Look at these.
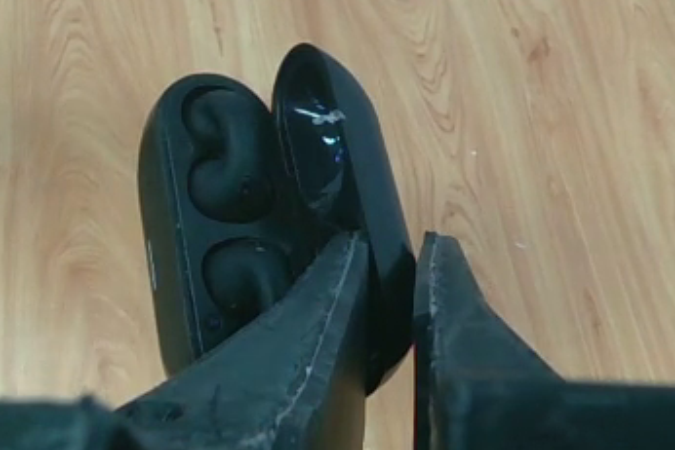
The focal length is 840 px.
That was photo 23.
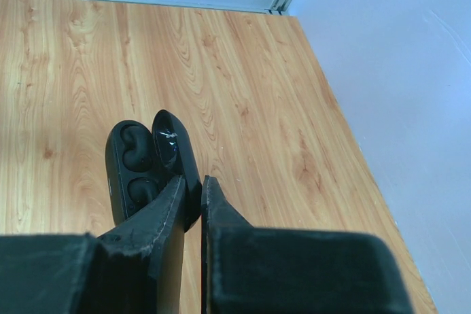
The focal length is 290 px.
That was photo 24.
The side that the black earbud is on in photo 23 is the left.
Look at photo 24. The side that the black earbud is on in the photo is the left.
